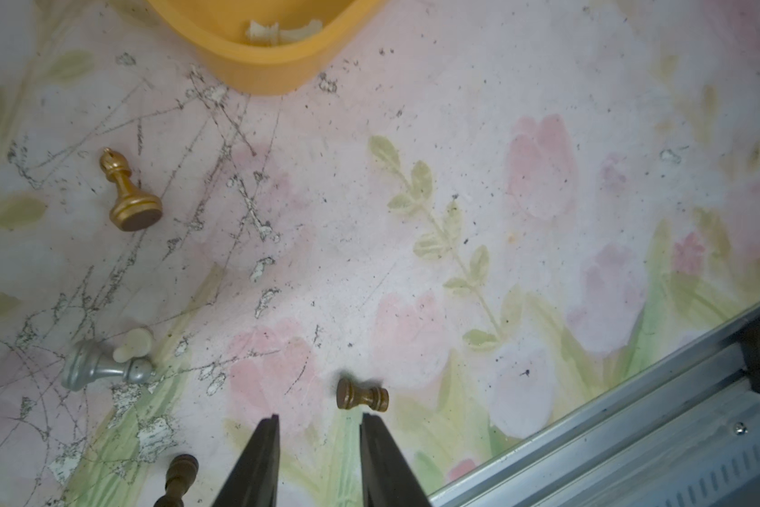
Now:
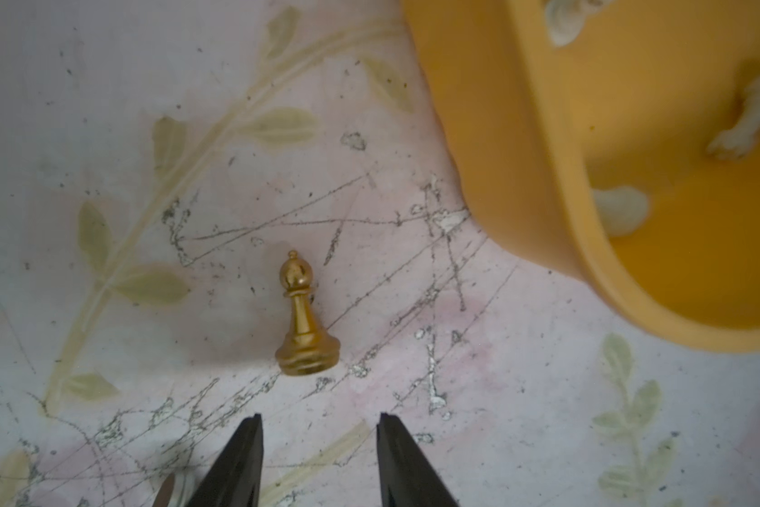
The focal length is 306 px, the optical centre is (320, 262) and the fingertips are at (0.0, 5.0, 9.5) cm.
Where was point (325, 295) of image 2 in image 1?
[148, 177]
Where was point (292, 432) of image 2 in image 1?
[165, 290]
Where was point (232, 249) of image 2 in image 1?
[67, 165]
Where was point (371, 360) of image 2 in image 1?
[201, 214]
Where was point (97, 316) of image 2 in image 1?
out of view
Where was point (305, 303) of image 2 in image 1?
[123, 178]
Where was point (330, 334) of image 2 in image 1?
[160, 200]
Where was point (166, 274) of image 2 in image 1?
[25, 199]
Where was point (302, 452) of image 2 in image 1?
[178, 303]
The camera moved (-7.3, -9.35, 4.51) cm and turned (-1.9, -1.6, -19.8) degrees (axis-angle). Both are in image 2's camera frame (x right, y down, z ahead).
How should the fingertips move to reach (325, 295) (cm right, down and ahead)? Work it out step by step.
Same point in image 1: (148, 177)
Lens distortion: small
Without the rotation = (148, 177) rotated by (1.9, 1.6, 19.8) degrees = (197, 115)
Parallax in y = 115 - 295 = -180 px
Pixels from centre = 115 - 262 = -147 px
Depth = (focal length * move down - pixels from centre * move ahead) / parallax = (306 * (-9.35) - (-147) * 4.51) / (-180) = (-2861.1 - (-662.97)) / (-180) = -2198.13 / (-180) = 12.2 cm
Right of the camera = (x - centre x) * depth / focal length = (325 - 320) * 12.2 / 306 = 0.2 cm
Down from the camera = (y - centre y) * depth / focal length = (295 - 262) * 12.2 / 306 = 1.3 cm
Offset = (right, down, depth) - fingertips = (0.2, 1.3, 12.2) - (0.0, 5.0, 9.5) = (0.2, -3.7, 2.7) cm
Would the fingertips close on that exact spot? no
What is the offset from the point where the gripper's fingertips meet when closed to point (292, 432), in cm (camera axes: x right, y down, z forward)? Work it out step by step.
Same point in image 1: (165, 290)
Lens distortion: small
Without the rotation = (165, 290) rotated by (1.9, 1.6, 19.8) degrees = (177, 228)
Parallax in y = 228 - 432 = -204 px
Pixels from centre = 228 - 262 = -34 px
Depth = (focal length * move down - pixels from centre * move ahead) / parallax = (306 * (-9.35) - (-34) * 4.51) / (-204) = (-2861.1 - (-153.34)) / (-204) = -2707.76 / (-204) = 13.3 cm
Right of the camera ~ -1.2 cm
Down from the camera ~ 7.0 cm
Offset = (right, down, depth) - fingertips = (-1.2, 7.0, 13.3) - (0.0, 5.0, 9.5) = (-1.2, 2.0, 3.8) cm
Would the fingertips close on that exact spot? no
